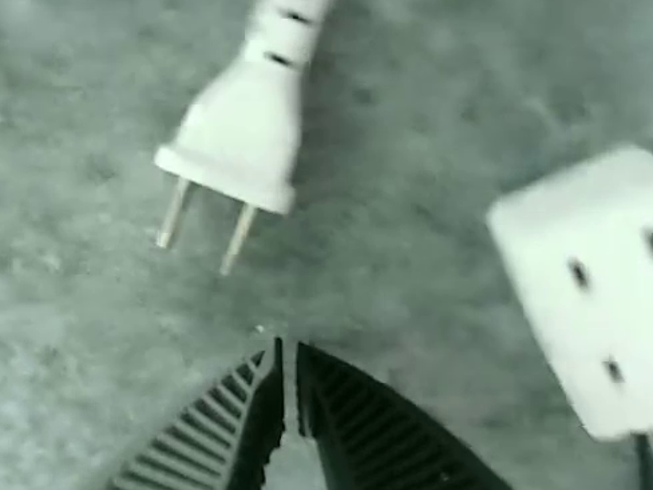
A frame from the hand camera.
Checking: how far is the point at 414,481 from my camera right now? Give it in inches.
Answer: Approximately 3.3 in.
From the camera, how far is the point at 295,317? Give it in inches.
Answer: Around 4.7 in.
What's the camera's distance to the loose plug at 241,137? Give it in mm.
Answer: It's 98 mm away.
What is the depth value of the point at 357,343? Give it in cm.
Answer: It's about 11.9 cm away.
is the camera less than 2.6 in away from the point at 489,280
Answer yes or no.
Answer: No.
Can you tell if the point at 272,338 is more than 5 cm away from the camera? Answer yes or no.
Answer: Yes.
